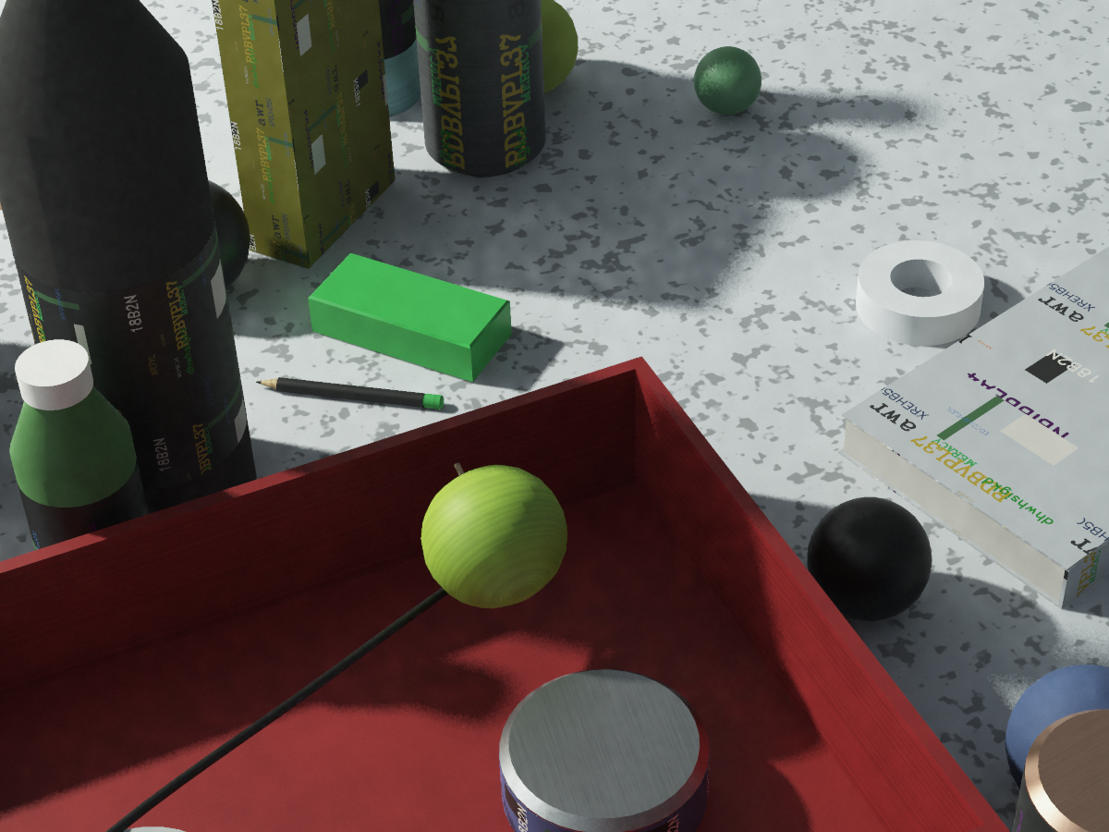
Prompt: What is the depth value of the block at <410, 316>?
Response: roughly 42.7 inches

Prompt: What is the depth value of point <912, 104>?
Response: roughly 49.7 inches

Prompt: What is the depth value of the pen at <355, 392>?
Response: roughly 42.1 inches

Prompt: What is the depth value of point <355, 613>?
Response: roughly 37.8 inches

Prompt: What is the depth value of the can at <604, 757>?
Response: roughly 33.4 inches

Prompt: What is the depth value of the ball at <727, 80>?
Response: roughly 48.4 inches

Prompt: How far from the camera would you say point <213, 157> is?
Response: roughly 48.8 inches

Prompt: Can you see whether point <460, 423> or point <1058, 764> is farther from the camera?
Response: point <460, 423>

